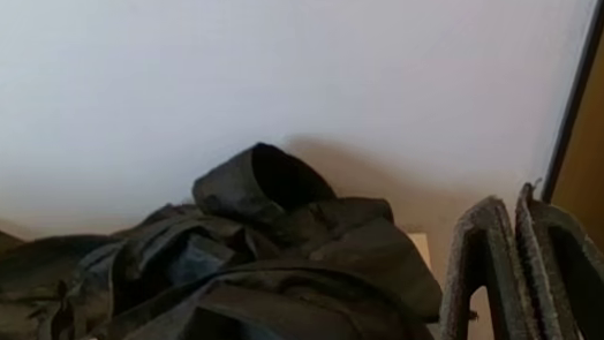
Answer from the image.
For this image, determine the depth of the spot at pixel (267, 91). (in millimetres) Tell me briefly. Roughly 668 millimeters from the viewpoint.
Camera distance of the spot at pixel (445, 58) in millimetres? Tell me briefly. The camera is 639 millimeters from the spot at pixel (445, 58).
Depth order question: does the spot at pixel (301, 311) come after the spot at pixel (38, 265) going away from the camera? No.
